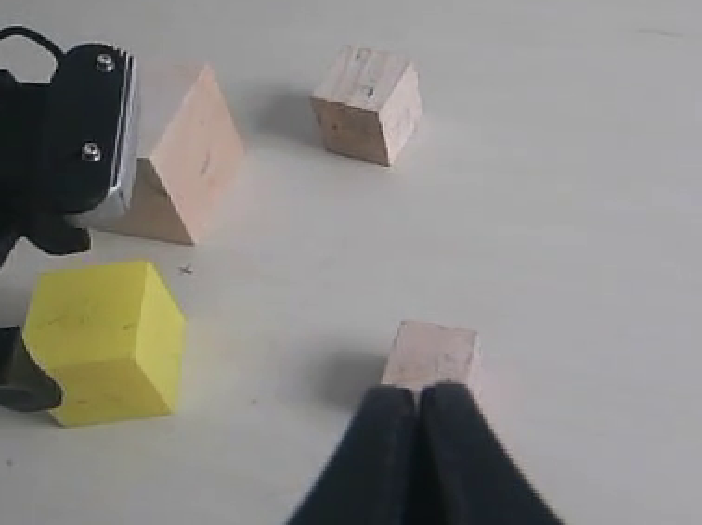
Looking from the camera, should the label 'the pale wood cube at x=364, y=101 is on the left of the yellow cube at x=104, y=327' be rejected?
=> yes
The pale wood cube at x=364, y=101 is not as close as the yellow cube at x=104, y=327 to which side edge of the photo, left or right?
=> left
